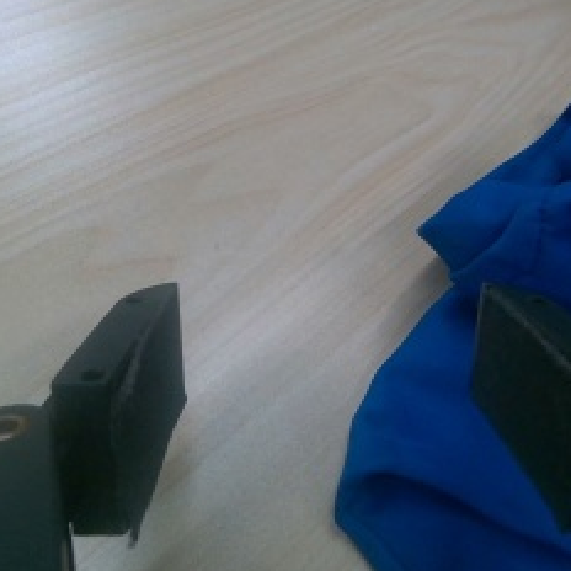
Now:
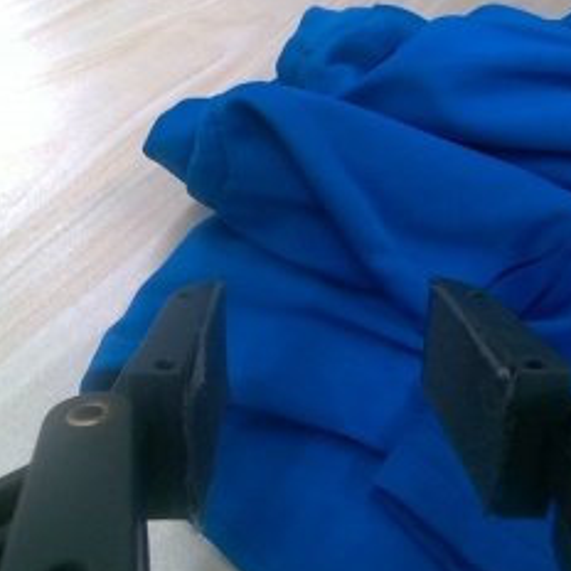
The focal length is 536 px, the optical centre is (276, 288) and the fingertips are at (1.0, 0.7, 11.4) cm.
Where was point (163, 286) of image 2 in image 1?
[402, 371]
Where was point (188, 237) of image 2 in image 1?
[426, 316]
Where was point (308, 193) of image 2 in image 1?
out of view
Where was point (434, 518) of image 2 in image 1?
out of view
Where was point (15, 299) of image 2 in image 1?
[243, 362]
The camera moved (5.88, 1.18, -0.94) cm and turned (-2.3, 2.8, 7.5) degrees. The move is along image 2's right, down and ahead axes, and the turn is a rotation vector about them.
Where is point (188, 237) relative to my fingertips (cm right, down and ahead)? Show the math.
Same point in image 1: (426, 316)
Lens distortion: small
With the camera's turn undone = (426, 316) rotated by (2.3, -2.8, -7.5) degrees = (399, 276)
Shift in x = 399 − 188 = 211 px
Pixels from centre = 399 − 276 = 123 px
Depth = (focal length × move right − pixels from centre × move ahead) ÷ shift = (536 × 5.88 − 123 × (-0.94)) ÷ 211 = (3151.68 − (-115.62)) ÷ 211 = 3267.3 ÷ 211 = 15.5 cm
Right of the camera = (x − centre x) × depth ÷ focal length = (188 − 276) × 15.5 ÷ 536 = -2.5 cm
Down from the camera = (y − centre y) × depth ÷ focal length = (237 − 288) × 15.5 ÷ 536 = -1.5 cm
From the fingertips = (right, down, depth) − fingertips = (-2.5, -1.5, 15.5) − (1.0, 0.7, 11.4) = (-3.5, -2.2, 4.1) cm
Between the fingers? no
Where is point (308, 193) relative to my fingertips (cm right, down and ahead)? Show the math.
Same point in image 1: out of view, so can't triangulate
Estimated depth ≈ 12.4 cm
Right of the camera = (x − centre x) × depth ÷ focal length = (308 − 276) × 12.4 ÷ 536 = 0.7 cm
Down from the camera = (y − centre y) × depth ÷ focal length = (193 − 288) × 12.4 ÷ 536 = -2.2 cm
From the fingertips = (right, down, depth) − fingertips = (0.7, -2.2, 12.4) − (1.0, 0.7, 11.4) = (-0.3, -2.9, 1.0) cm
Between the fingers? no
